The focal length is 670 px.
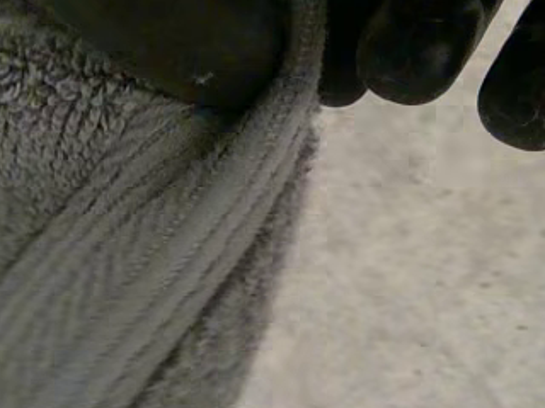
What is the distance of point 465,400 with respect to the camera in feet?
2.111

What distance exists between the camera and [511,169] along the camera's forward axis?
0.637 meters

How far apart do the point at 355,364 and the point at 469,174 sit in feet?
0.725

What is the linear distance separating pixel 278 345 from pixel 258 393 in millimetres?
54

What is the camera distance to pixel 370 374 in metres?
0.673

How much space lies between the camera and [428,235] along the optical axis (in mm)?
660

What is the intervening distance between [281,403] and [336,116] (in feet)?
0.984

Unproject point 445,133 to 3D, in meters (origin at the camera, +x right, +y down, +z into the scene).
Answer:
(0.172, -0.070, 0.658)

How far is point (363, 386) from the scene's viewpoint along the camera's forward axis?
2.214 feet

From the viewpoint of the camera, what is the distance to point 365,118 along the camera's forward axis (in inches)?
26.92

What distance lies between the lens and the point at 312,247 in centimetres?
69.7

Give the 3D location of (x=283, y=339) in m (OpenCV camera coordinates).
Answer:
(0.012, 0.138, 0.703)

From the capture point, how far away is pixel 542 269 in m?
0.626

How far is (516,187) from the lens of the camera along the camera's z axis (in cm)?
63.5

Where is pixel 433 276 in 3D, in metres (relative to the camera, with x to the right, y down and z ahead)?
(0.158, 0.071, 0.657)

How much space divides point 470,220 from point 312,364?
0.709 feet
